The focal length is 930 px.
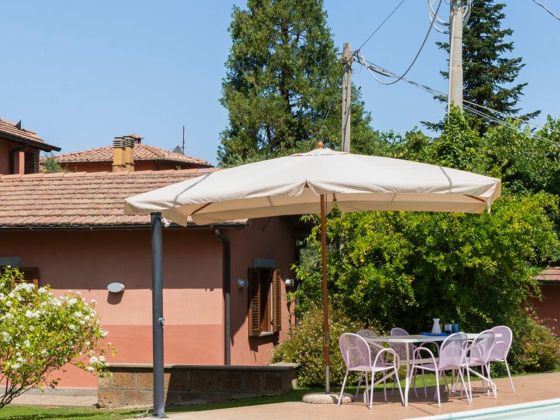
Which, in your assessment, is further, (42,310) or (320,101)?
(320,101)

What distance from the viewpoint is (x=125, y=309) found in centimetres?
1802

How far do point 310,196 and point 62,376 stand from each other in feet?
25.1

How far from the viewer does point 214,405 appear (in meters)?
13.0

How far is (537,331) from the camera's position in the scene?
1903 cm

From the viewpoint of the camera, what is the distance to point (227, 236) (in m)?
17.7

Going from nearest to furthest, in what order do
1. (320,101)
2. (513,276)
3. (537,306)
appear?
(513,276)
(537,306)
(320,101)

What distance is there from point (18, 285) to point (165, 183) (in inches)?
272

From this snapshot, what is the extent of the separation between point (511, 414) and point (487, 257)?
4761mm

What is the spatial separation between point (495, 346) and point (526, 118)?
35.8 m

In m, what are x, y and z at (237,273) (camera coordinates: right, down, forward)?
(-0.83, 1.25, 18.25)

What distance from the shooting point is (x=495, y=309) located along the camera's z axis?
17.9 m

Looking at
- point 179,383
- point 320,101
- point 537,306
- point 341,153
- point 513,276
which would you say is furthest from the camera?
point 320,101

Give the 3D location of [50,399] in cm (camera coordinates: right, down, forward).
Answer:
(-422, 349, 1693)

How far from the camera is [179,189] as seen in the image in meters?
11.6

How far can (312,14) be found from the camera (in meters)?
42.0

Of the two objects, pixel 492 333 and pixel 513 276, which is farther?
pixel 513 276

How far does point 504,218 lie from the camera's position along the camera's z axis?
16.8 m

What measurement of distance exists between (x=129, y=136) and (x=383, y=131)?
1090 inches

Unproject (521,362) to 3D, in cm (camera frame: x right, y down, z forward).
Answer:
(485, 306, 1859)

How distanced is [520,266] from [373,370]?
6.43m

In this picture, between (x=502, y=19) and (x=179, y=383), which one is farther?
(x=502, y=19)

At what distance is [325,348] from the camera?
1281 centimetres
